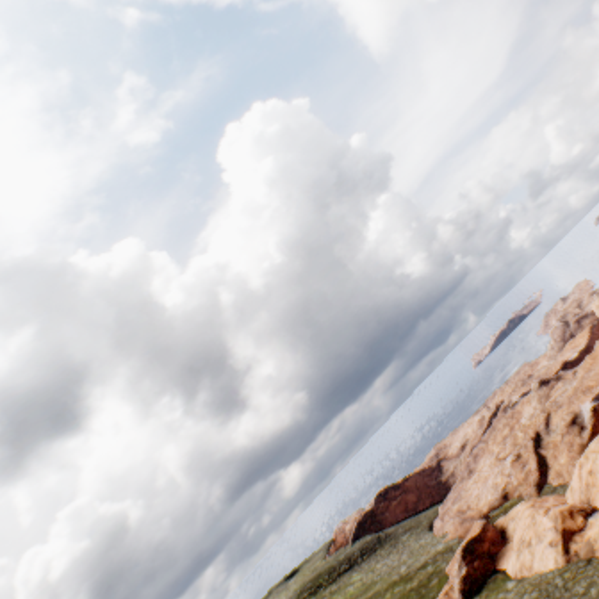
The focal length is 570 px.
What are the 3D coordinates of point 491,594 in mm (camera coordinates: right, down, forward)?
(16689, 24556, 50665)

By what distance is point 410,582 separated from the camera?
65568mm

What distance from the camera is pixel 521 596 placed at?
4395 cm

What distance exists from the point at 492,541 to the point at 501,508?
1297 cm

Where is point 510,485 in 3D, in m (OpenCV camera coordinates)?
(27.78, 23.54, 74.79)

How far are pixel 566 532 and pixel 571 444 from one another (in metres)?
22.8

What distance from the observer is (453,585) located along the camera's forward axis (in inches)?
2168

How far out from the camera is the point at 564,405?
77650mm

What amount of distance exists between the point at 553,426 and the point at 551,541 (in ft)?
105

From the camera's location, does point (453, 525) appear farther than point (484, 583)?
Yes

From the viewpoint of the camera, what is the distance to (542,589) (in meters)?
43.0

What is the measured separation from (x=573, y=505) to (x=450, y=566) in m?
17.9

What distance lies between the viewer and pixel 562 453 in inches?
2734

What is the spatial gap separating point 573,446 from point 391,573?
27.1 m

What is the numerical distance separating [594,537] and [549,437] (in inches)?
1339

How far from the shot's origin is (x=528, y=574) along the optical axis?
48.9 m

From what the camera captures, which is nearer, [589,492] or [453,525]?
[589,492]

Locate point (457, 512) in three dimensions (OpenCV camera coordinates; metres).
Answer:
(22.28, 28.56, 80.85)

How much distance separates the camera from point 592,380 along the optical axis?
255ft

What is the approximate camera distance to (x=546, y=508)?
52.0 m
